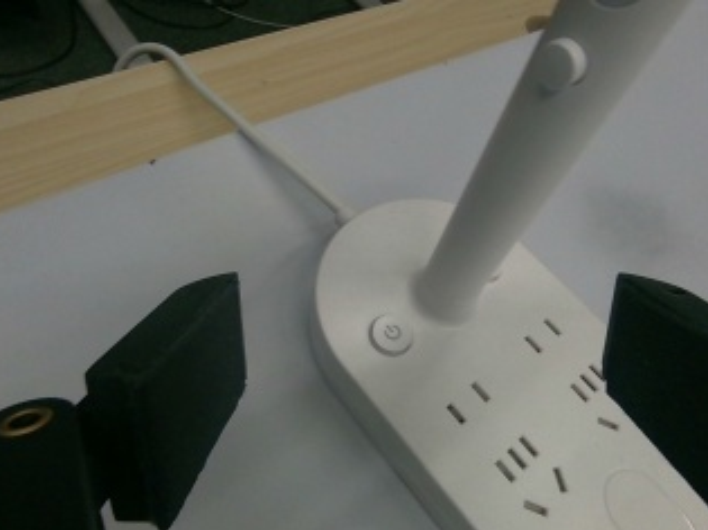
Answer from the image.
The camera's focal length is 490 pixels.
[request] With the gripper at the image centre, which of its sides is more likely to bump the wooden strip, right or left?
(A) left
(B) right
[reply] (A)
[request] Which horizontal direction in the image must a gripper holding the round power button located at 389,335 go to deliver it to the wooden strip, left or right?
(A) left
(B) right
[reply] (A)
